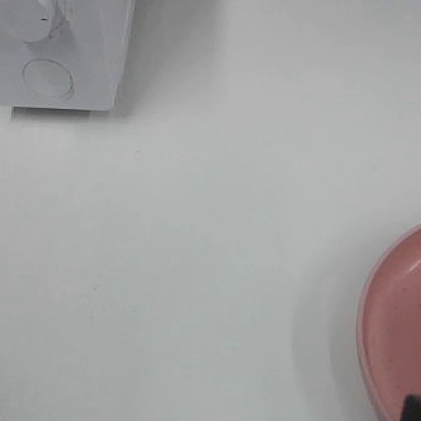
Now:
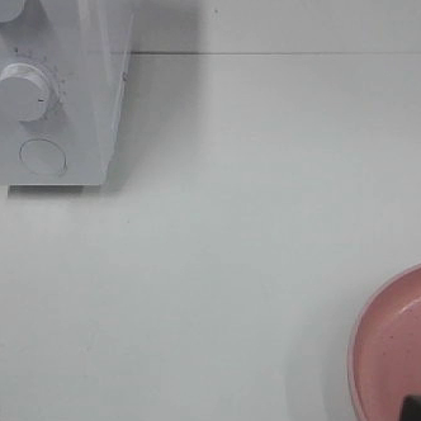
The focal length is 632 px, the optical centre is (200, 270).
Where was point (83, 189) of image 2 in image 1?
[90, 113]
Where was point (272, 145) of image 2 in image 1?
[293, 69]
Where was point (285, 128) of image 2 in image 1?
[309, 50]
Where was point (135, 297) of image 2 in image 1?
[142, 235]
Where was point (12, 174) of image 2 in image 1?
[14, 95]
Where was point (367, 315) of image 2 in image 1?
[381, 269]
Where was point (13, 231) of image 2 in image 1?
[16, 157]
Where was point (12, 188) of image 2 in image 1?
[15, 109]
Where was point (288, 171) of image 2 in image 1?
[308, 101]
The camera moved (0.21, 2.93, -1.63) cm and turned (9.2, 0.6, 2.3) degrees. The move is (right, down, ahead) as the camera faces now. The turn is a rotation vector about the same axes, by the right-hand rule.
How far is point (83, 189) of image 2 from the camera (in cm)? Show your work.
Same point in image 1: (90, 113)
Lens distortion: small
Corrected for the turn = (90, 113) rotated by (-9.2, -0.6, -2.3) degrees = (82, 222)
Disparity in y = 222 − 189 = 33 px
Pixels from centre = 222 − 270 = -48 px
Depth = (focal length × move down − pixels from centre × move ahead) ÷ disparity = (632 × 2.93 − (-48) × (-1.63)) ÷ 33 = (1851.76 − 78.24) ÷ 33 = 1773.52 ÷ 33 = 53.7 cm
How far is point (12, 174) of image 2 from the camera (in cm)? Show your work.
Same point in image 1: (14, 95)
Lens distortion: small
Corrected for the turn = (14, 95) rotated by (-9.2, -0.6, -2.3) degrees = (8, 208)
Disparity in y = 208 − 174 = 34 px
Pixels from centre = 208 − 270 = -62 px
Depth = (focal length × move down − pixels from centre × move ahead) ÷ disparity = (632 × 2.93 − (-62) × (-1.63)) ÷ 34 = (1851.76 − 101.06) ÷ 34 = 1750.7 ÷ 34 = 51.5 cm
